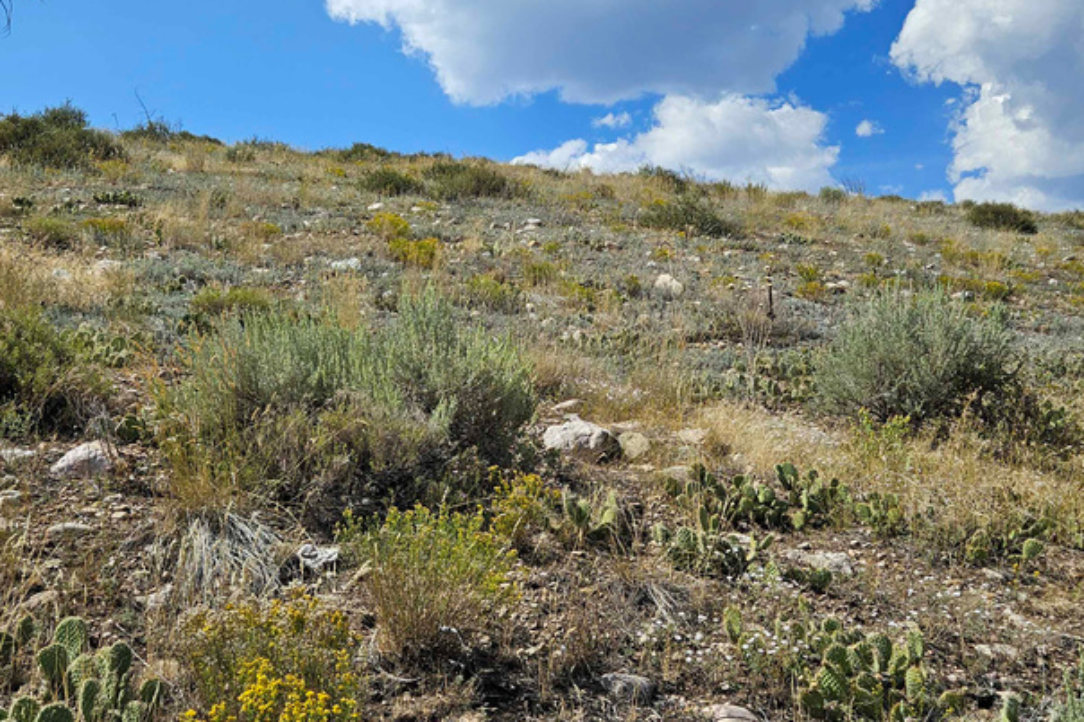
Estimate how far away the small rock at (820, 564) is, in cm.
373.4
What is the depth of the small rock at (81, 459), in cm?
388.3
